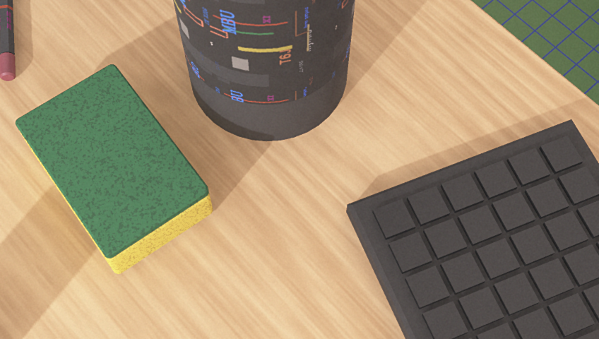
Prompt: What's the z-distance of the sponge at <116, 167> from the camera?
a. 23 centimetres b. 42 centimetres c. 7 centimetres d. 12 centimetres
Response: b

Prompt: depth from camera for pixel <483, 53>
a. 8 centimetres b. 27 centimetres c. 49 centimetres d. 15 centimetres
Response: c

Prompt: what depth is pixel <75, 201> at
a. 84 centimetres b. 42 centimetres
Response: b

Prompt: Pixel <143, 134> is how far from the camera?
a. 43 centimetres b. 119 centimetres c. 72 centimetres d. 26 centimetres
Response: a

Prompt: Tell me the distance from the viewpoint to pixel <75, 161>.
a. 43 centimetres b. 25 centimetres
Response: a

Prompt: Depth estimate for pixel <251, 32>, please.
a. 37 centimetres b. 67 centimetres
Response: a

